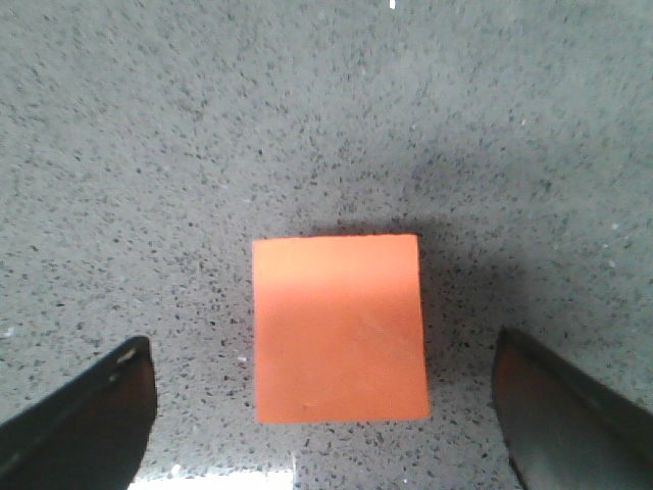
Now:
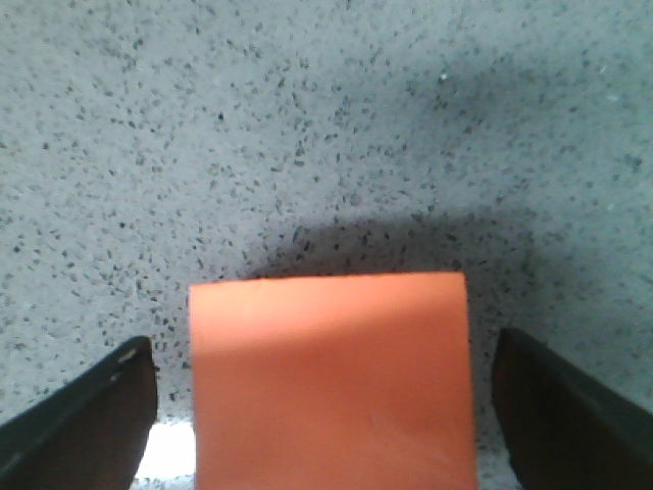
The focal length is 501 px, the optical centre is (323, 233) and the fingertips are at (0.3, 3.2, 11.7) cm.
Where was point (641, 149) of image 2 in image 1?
[550, 176]
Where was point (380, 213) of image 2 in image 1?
[369, 218]
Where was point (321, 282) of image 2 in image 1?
[331, 239]
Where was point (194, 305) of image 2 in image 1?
[255, 253]
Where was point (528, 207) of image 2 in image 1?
[472, 214]
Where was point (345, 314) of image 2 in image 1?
[345, 259]
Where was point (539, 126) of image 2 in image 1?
[479, 160]
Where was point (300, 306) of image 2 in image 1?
[318, 254]
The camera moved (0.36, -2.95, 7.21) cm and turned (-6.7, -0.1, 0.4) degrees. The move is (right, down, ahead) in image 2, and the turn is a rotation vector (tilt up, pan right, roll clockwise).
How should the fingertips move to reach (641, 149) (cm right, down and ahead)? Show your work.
Same point in image 1: (550, 176)
Lens distortion: small
With the camera's turn undone = (550, 176) rotated by (6.7, 0.1, -0.4) degrees = (555, 114)
Disparity in x = 555 − 641 = -86 px
Pixels from centre = 555 − 323 = 232 px
Depth = (focal length × move right − pixels from centre × move ahead) ÷ disparity = (501 × 0.36 − 232 × 7.21) ÷ (-86) = (180.36 − 1672.72) ÷ (-86) = -1492.36 ÷ (-86) = 17.4 cm
Right of the camera = (x − centre x) × depth ÷ focal length = (641 − 323) × 17.4 ÷ 501 = 11.0 cm
Down from the camera = (y − centre y) × depth ÷ focal length = (149 − 233) × 17.4 ÷ 501 = -2.9 cm
From the fingertips = (right, down, depth) − fingertips = (11.0, -2.9, 17.4) − (0.3, 3.2, 11.7) = (10.7, -6.1, 5.7) cm
If I closed now, would that point be between the fingertips? no
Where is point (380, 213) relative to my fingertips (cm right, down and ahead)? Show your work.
Same point in image 1: (369, 218)
Lens distortion: small
With the camera's turn undone = (369, 218) rotated by (6.7, 0.1, -0.4) degrees = (370, 159)
Disparity in y = 159 − 213 = -54 px
Pixels from centre = 159 − 233 = -74 px
Depth = (focal length × move down − pixels from centre × move ahead) ÷ disparity = (501 × (-2.95) − (-74) × 7.21) ÷ (-54) = (-1477.95 − (-533.54)) ÷ (-54) = -944.41 ÷ (-54) = 17.5 cm
Right of the camera = (x − centre x) × depth ÷ focal length = (380 − 323) × 17.5 ÷ 501 = 2.0 cm
Down from the camera = (y − centre y) × depth ÷ focal length = (213 − 233) × 17.5 ÷ 501 = -0.7 cm
From the fingertips = (right, down, depth) − fingertips = (2.0, -0.7, 17.5) − (0.3, 3.2, 11.7) = (1.7, -3.9, 5.8) cm
If I closed now, would that point be between the fingertips? no
